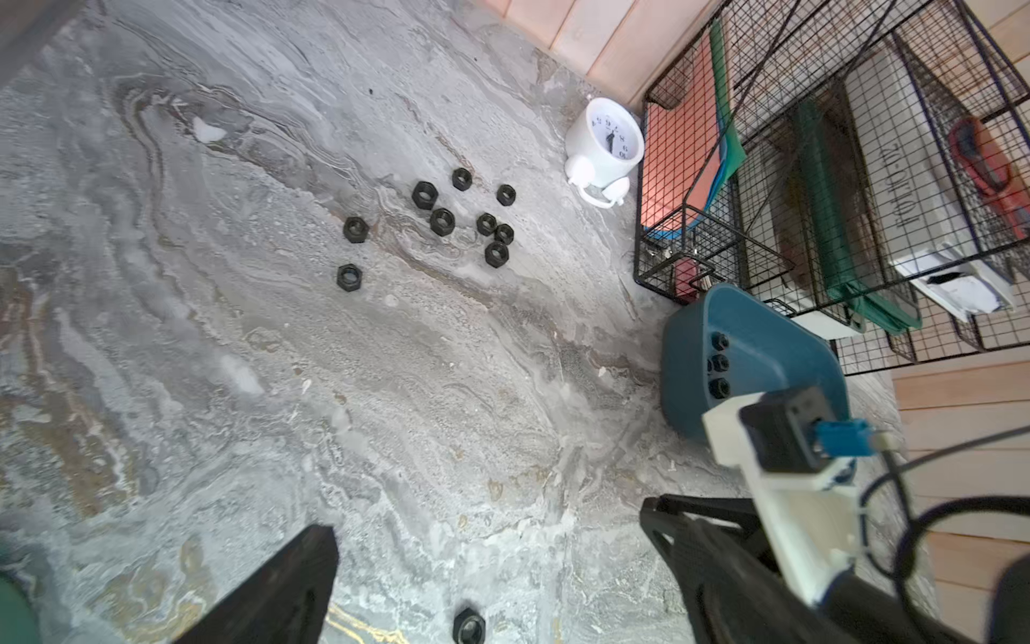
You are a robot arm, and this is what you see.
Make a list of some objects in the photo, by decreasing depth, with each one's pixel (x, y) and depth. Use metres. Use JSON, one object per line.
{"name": "blue plastic bin", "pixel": [767, 351], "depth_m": 0.466}
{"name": "white alarm clock", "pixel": [605, 143], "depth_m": 0.421}
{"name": "pink folder", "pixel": [681, 139], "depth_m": 0.419}
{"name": "green folder", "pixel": [843, 280], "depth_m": 0.389}
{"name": "black hex nut", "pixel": [462, 178], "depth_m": 0.355}
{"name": "green folder", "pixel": [732, 154], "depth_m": 0.351}
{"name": "black hex nut", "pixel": [496, 253], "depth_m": 0.347}
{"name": "black hex nut", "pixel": [425, 195], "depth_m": 0.332}
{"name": "black hex nut", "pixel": [442, 221], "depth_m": 0.332}
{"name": "black hex nut", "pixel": [355, 229], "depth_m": 0.295}
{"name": "black hex nut", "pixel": [348, 276], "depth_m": 0.284}

